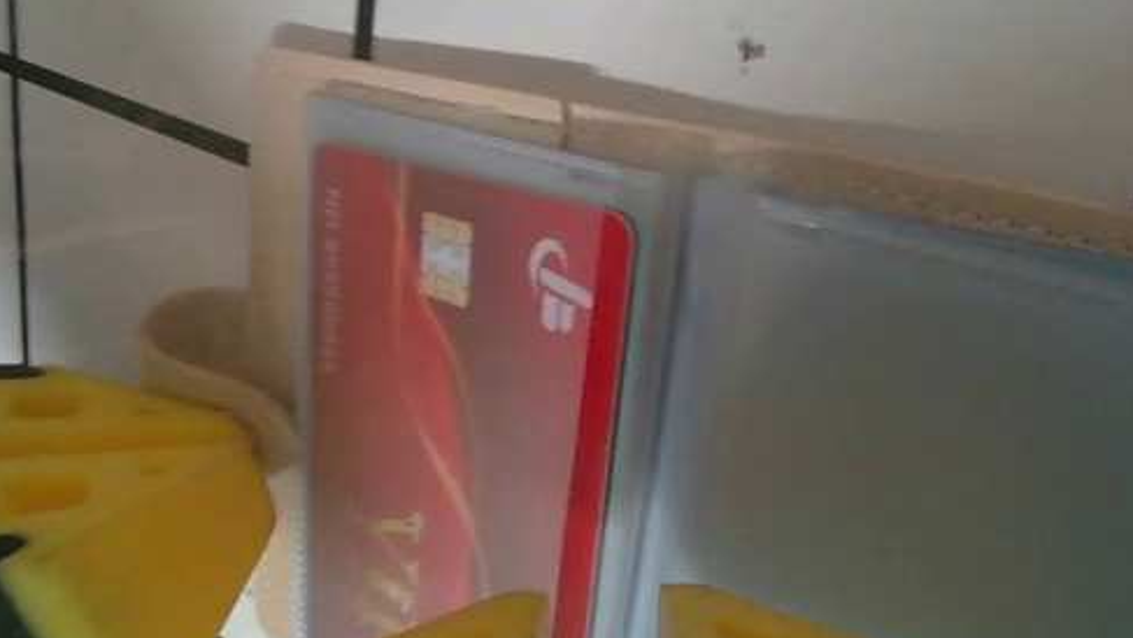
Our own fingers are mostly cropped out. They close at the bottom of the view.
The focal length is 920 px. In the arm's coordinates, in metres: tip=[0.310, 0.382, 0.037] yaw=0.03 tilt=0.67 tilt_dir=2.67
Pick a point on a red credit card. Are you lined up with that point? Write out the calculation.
Red credit card: pixel (436, 427)
Going straight down, the gripper lands at: (683, 575)
Error right in the picture ≈ -0.037 m
Error up in the picture ≈ 0.013 m
Picture right, in the arm's axes = (cos(yaw), sin(yaw)) = (cos(0.03), sin(0.03)) = (1.000, 0.030)
Picture up, in the arm's axes = (-sin(yaw), cos(yaw)) = (-0.030, 1.000)
Move = error right × picture right + error up × picture up = -0.037 × (1.000, 0.030) + 0.013 × (-0.030, 1.000) = (-0.037, 0.012) m
New position = tip + move = (0.310, 0.382) + (-0.037, 0.012) = (0.273, 0.394) m
Distance to move = √((-0.037)² + 0.012²) = 0.039 m
Lined up (within 0.02 m)? 0.039 ≥ 0.02, so no
